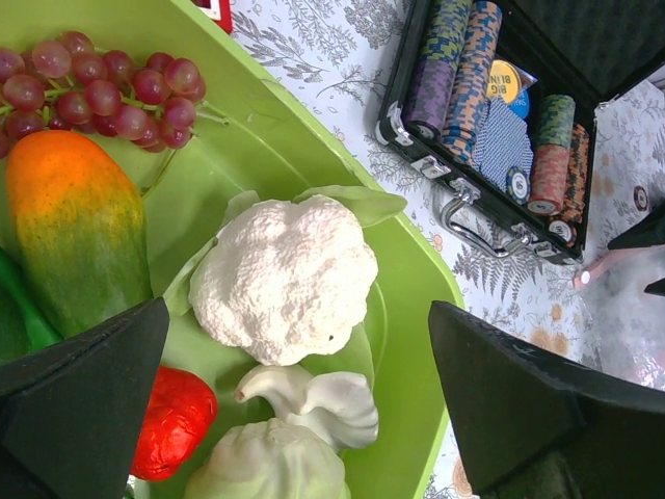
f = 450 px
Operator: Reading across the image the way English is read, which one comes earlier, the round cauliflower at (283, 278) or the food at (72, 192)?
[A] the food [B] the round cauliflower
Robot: [A] the food
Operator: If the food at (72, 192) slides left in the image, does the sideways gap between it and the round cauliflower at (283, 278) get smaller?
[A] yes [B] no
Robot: [B] no
